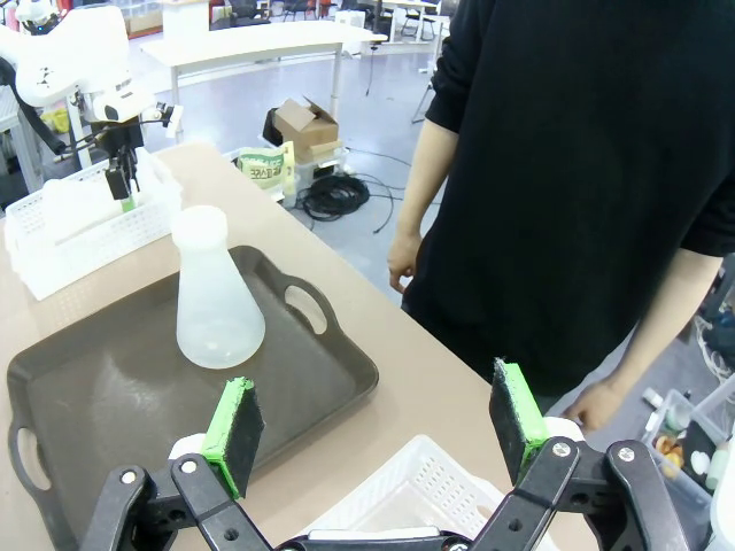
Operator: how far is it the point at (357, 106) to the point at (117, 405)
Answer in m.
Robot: approximately 3.19 m
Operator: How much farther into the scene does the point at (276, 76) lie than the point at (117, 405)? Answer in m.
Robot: approximately 3.44 m
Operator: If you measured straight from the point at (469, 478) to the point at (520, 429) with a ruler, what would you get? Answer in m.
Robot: approximately 0.25 m
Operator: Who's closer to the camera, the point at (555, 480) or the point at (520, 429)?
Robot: the point at (555, 480)
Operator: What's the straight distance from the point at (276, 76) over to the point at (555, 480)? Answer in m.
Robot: approximately 4.44 m
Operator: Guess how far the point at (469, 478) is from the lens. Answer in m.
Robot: approximately 0.32 m
